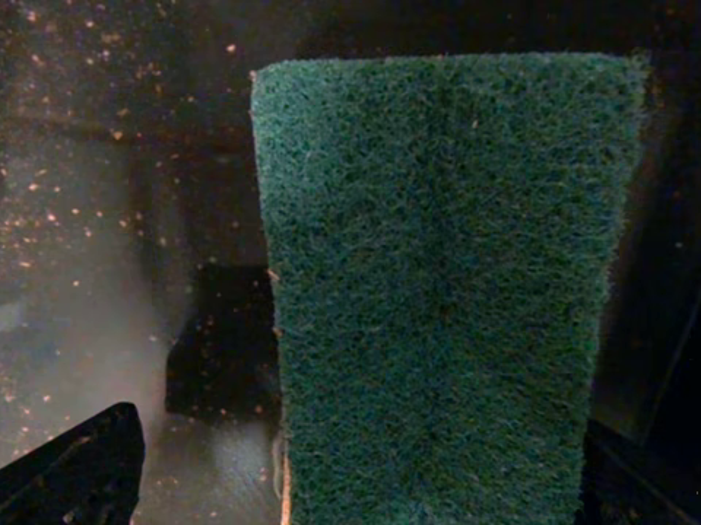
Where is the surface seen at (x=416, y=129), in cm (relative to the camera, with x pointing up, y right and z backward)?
(1.9, 0.9, -6.6)

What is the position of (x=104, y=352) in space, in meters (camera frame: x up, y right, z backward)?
(-0.020, -0.055, -0.104)

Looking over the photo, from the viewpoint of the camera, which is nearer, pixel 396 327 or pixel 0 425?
pixel 396 327

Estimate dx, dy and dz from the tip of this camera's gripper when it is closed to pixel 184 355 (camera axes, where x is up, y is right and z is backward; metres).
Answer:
(0.013, -0.034, -0.008)

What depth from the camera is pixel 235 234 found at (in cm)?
9.8

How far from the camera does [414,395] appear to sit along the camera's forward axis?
0.077 metres

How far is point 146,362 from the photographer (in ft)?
0.342

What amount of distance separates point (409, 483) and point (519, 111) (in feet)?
0.205

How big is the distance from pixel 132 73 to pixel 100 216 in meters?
0.030

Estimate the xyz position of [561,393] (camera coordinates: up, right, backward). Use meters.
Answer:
(-0.020, 0.032, -0.072)

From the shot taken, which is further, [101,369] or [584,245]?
[101,369]

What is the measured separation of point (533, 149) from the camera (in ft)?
0.209

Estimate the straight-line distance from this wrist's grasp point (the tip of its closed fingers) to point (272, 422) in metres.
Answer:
0.018

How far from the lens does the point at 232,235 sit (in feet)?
0.323

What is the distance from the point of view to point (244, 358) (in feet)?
0.338

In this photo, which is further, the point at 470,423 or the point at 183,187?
the point at 183,187

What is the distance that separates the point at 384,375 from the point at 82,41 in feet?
0.286

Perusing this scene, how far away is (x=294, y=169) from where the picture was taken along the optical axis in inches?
2.62

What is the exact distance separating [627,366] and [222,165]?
3.73 inches

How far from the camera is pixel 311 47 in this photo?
3.62 inches

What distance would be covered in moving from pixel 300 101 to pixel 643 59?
0.070m

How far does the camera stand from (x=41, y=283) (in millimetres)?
101

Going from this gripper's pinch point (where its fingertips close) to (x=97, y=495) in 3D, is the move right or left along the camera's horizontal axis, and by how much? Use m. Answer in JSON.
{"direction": "left", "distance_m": 0.041}
